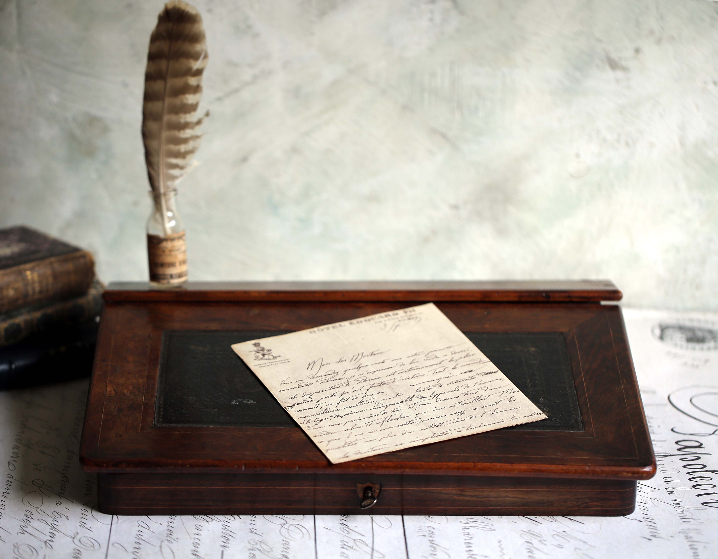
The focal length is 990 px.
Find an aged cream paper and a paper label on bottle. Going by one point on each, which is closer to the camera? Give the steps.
Aged cream paper: pixel (387, 383), depth: about 66.7 cm
Paper label on bottle: pixel (167, 258), depth: about 74.9 cm
Comparison: 66.7 < 74.9
Answer: aged cream paper
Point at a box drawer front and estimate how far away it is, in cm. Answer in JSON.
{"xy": [352, 495], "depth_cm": 63.0}
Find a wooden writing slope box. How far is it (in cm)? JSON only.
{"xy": [274, 467], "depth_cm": 60.6}
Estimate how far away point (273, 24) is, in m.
0.87
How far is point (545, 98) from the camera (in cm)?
89.8
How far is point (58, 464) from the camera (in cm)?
68.0
